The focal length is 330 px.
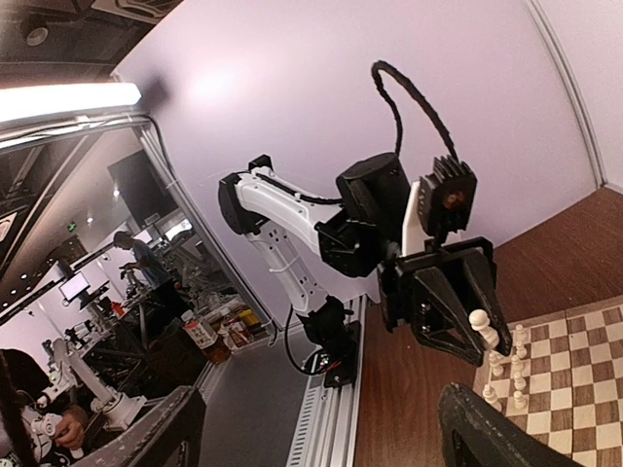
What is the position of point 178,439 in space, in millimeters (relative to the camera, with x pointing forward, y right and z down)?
(75, -39, 59)

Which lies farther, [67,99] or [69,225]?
[69,225]

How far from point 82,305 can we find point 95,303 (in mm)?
176

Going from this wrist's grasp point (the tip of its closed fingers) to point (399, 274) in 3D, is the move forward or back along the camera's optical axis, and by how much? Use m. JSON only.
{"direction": "forward", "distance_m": 0.148}

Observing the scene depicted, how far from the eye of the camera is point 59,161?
11.131 feet

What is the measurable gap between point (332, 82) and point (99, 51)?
91.25 inches

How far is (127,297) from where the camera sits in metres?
3.50

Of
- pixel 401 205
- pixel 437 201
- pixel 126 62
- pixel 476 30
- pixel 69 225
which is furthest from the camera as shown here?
pixel 69 225

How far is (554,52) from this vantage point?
56.3cm

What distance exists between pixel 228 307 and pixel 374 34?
86.7cm

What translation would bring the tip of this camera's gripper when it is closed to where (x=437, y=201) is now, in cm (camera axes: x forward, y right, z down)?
(11.5, 7.8, -7.4)

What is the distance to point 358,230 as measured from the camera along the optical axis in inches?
14.13

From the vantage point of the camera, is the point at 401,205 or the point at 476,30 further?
the point at 476,30

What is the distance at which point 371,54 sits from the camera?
2.154 ft

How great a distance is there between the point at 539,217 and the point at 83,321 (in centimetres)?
414.5

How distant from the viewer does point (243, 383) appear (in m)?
0.79

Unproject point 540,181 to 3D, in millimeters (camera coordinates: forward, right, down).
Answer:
(687, 559, -124)

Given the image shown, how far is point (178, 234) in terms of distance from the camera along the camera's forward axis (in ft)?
3.27

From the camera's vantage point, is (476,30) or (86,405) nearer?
(476,30)

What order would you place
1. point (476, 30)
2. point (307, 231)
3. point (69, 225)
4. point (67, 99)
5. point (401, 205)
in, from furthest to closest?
point (69, 225) → point (476, 30) → point (67, 99) → point (307, 231) → point (401, 205)

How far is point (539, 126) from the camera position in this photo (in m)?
0.65

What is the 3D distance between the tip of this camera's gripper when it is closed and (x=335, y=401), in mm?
544

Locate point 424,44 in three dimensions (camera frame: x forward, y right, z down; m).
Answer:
(0.627, 0.242, -0.415)

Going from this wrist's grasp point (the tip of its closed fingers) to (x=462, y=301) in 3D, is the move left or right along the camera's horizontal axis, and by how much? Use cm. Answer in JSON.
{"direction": "right", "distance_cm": 11.5}

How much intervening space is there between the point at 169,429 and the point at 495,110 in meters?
0.81

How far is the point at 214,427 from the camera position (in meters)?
0.67

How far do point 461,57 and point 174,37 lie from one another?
0.70 m
